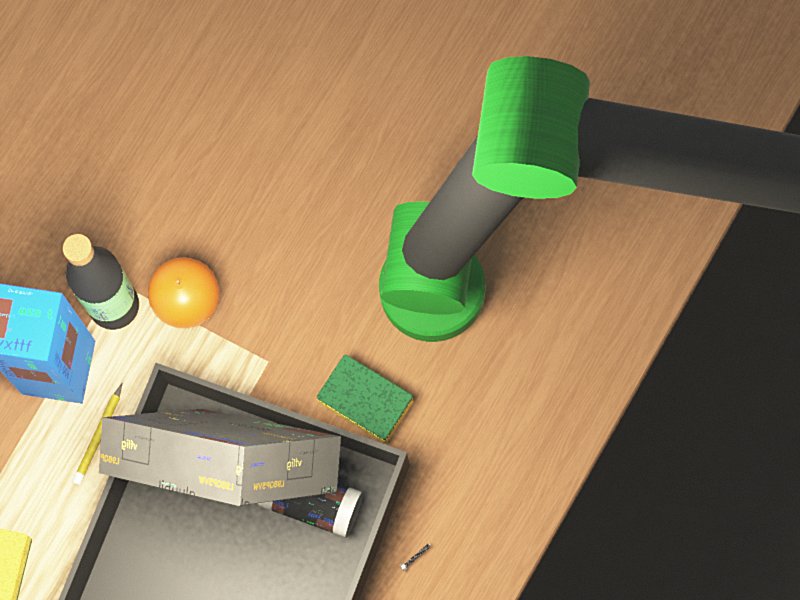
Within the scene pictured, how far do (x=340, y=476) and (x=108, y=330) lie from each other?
1.057 feet

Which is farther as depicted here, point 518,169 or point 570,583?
point 570,583

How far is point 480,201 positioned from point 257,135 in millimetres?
586

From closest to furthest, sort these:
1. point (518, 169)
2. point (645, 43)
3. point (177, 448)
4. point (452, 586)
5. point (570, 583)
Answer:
point (518, 169), point (177, 448), point (452, 586), point (645, 43), point (570, 583)

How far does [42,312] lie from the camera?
7.732 ft

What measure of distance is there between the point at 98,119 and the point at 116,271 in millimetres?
279

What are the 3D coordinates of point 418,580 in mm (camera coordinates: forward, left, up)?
(2472, -21, -313)

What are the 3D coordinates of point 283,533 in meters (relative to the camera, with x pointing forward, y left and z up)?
(2.489, 0.131, -0.263)

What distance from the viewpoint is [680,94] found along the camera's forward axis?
2611 mm

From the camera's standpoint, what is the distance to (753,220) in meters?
3.502

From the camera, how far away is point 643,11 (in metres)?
2.641

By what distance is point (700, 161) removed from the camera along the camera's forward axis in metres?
1.993

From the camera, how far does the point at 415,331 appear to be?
8.251 ft

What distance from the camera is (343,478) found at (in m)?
2.503

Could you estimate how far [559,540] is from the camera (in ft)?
11.090

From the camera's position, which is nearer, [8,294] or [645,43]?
[8,294]

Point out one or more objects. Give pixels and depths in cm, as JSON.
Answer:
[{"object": "box", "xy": [43, 344], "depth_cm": 234.7}, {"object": "bottle", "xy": [100, 283], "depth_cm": 241.5}]

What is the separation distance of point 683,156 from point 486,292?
60.3cm
